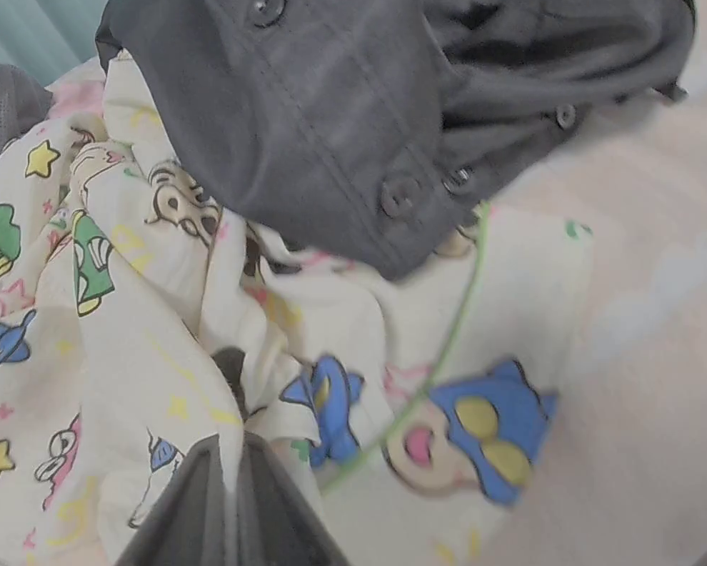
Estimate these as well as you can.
- What's nearer the camera in this picture, point <404, 543> or point <12, 350>?
A: point <404, 543>
B: point <12, 350>
- A
- How far into the scene is point <235, 167>, counting from the camera?
A: 200 mm
B: 388 mm
C: 103 mm
D: 53 mm
- C
- Judging from the image, how far is point <406, 165> from point <154, 439>?
A: 518 mm
B: 111 mm
C: 240 mm
D: 51 mm
- B
- Tell me if point <154, 439> is beyond 43 mm from the camera.
A: No
B: Yes
- B
- What's the camera depth reading for point <291, 355>?
A: 464 mm
B: 961 mm
C: 108 mm
D: 224 mm
- C
- How far is it from point <291, 355> over to point <12, 350>?
A: 87 mm
B: 62 mm
C: 172 mm
D: 122 mm
- D
- What distance is point <126, 316> from the camera at?
A: 95 mm
B: 55 mm
- A
